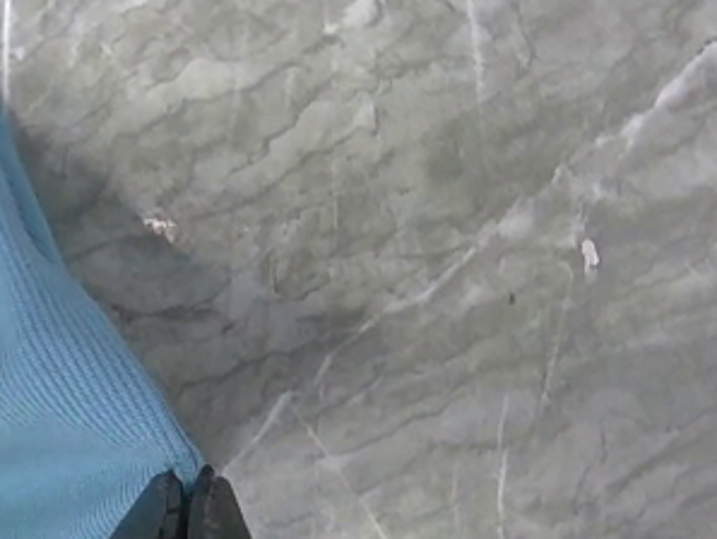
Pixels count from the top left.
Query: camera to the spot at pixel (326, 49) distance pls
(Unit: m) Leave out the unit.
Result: 0.249
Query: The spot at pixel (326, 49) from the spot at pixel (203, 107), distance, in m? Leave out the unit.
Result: 0.034
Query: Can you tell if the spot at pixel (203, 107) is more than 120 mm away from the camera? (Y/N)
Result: Y.
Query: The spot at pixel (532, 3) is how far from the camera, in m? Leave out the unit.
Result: 0.248
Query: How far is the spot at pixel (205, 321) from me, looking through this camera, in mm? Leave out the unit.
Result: 250
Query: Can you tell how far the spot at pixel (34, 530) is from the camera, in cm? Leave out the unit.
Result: 21.6
